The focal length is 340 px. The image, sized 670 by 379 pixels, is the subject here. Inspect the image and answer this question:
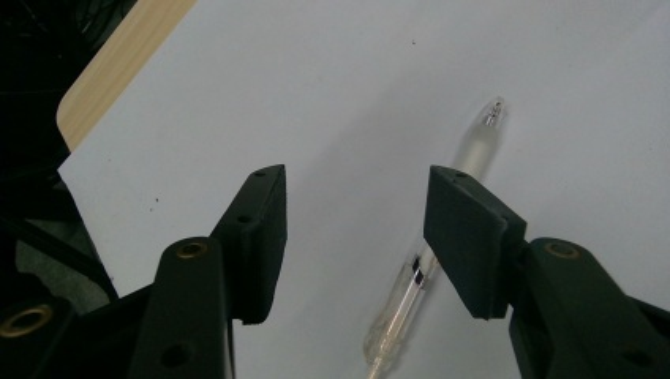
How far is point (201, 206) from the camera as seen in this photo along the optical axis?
227 mm

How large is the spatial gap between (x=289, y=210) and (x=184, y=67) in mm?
150

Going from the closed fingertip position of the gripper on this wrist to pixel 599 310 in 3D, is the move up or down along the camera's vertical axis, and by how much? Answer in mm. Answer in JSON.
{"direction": "down", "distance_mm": 18}

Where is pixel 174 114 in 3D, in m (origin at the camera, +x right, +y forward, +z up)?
(-0.119, 0.254, 0.056)

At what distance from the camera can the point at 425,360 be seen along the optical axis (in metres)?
0.16

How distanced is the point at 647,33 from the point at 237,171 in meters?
0.22

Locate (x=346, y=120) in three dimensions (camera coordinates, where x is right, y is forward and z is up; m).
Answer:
(0.007, 0.198, 0.040)

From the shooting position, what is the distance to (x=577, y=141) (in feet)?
0.50

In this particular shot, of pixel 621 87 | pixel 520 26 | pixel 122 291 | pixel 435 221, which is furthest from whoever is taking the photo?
pixel 122 291

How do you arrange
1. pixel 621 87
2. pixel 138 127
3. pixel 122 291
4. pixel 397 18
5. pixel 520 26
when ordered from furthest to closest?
1. pixel 138 127
2. pixel 122 291
3. pixel 397 18
4. pixel 520 26
5. pixel 621 87

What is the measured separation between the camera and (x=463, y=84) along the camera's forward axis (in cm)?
17.6

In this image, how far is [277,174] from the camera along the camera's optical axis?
10.4 cm

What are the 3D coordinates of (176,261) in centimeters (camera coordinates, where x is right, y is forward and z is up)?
(-3.2, 6.8, -1.4)

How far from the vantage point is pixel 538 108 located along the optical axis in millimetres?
161

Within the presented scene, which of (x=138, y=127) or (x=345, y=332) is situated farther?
(x=138, y=127)

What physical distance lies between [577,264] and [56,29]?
68.92 inches

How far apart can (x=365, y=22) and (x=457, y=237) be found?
0.524ft

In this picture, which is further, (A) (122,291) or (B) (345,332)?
(A) (122,291)

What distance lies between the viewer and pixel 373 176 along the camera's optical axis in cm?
18.6

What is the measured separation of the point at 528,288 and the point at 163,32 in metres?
0.35

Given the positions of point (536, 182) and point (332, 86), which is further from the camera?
point (332, 86)

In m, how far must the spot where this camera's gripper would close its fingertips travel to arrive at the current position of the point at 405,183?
0.07

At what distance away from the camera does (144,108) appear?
26.8 centimetres

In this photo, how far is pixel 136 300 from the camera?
0.07 meters

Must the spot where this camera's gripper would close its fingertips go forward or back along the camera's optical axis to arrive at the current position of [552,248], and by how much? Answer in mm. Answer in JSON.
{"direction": "back", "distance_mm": 39}

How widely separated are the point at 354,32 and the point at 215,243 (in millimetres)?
176

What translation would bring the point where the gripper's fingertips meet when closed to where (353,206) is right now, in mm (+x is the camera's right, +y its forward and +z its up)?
(0, 75, -7)
